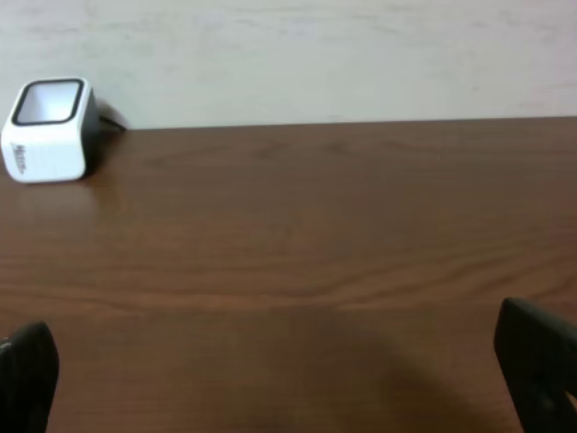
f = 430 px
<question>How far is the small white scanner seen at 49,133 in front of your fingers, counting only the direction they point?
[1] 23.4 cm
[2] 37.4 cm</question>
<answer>2</answer>
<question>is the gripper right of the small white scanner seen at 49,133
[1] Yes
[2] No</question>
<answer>1</answer>
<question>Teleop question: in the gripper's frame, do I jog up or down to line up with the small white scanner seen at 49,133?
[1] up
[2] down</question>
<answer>2</answer>
